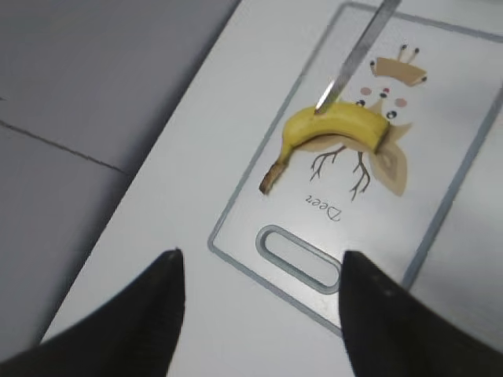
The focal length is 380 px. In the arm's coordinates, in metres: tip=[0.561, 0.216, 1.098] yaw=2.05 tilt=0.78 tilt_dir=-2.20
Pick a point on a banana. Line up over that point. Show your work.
Banana: pixel (348, 119)
Spot straight below the gripper: (381, 302)
Gap right in the image ≈ -0.013 m
Gap up in the image ≈ 0.189 m
Image right, in the arm's axes = (cos(yaw), sin(yaw)) = (cos(2.05), sin(2.05)) = (-0.461, 0.887)
Image up, in the arm's axes = (-sin(yaw), cos(yaw)) = (-0.887, -0.461)
Move = gap right * image right + gap up * image up = -0.013 * (-0.461, 0.887) + 0.189 * (-0.887, -0.461) = (-0.162, -0.099) m
Goal = tip + move = (0.561, 0.216) + (-0.162, -0.099) = (0.399, 0.117) m
Length of the move = sqrt((-0.162)^2 + (-0.099)^2) = 0.190 m
Lined up to begin with (within 0.02 m)? 0.190 >= 0.02, so no
